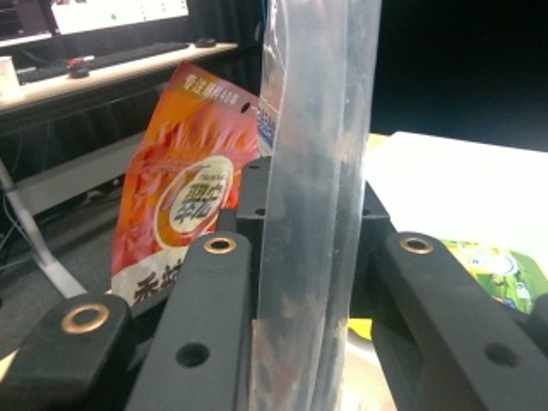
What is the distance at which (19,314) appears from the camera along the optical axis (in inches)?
52.17

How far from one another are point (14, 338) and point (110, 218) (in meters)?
0.73

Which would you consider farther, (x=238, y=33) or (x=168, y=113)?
(x=238, y=33)

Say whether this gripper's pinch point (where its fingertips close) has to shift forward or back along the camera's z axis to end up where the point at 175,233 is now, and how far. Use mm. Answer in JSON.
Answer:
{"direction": "forward", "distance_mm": 122}

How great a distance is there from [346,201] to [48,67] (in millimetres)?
1567

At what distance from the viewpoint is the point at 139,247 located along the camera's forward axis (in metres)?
0.19

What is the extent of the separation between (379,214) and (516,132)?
80.8cm

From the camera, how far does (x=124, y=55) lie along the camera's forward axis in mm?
1421

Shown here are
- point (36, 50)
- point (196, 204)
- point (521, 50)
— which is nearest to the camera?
point (196, 204)

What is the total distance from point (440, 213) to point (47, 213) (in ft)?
6.29

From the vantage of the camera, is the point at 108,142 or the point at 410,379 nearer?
the point at 410,379

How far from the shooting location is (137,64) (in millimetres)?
1294

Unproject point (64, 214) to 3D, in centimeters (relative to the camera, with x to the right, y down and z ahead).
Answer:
(-109.4, 4.9, 193.0)

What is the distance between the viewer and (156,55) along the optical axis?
4.636ft

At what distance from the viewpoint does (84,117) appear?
1.82 metres

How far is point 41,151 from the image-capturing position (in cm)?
166.9

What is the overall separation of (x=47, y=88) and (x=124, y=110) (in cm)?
94.0

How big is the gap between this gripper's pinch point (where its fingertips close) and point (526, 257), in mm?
340

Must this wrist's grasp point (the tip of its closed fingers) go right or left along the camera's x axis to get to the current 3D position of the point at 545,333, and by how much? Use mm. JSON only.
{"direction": "right", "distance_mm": 38}

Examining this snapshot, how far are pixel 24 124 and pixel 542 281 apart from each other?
1.04m

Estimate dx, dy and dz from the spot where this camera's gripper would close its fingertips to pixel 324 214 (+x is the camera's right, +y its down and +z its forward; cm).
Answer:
(0.5, 0.6, -3.2)

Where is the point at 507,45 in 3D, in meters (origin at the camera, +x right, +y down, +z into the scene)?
(0.448, -0.307, 0.707)

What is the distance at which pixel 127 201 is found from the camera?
0.566 feet

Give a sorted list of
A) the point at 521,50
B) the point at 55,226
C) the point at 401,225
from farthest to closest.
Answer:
the point at 55,226 → the point at 521,50 → the point at 401,225

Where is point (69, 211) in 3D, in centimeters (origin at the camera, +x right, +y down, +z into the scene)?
(-107.6, 3.2, 194.8)

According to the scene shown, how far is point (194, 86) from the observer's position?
17.4 cm

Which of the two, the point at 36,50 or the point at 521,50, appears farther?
the point at 36,50
